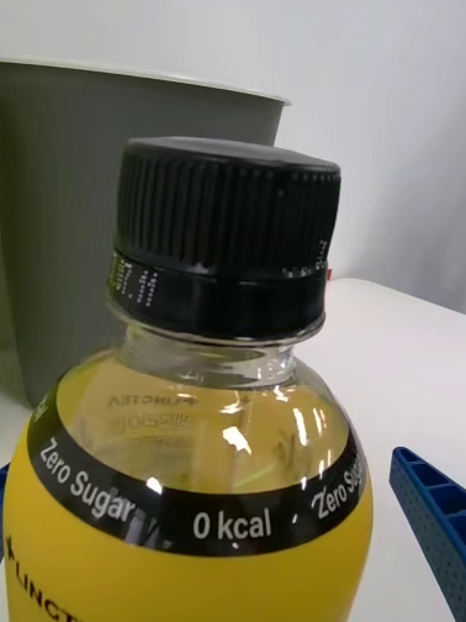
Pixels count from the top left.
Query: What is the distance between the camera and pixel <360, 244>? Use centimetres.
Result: 73.8
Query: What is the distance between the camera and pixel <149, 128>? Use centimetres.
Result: 24.2
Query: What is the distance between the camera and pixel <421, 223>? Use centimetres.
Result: 81.5
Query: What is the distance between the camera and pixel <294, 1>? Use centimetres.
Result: 51.1
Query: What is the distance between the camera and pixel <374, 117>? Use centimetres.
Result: 65.2
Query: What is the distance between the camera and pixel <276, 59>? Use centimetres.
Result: 52.5
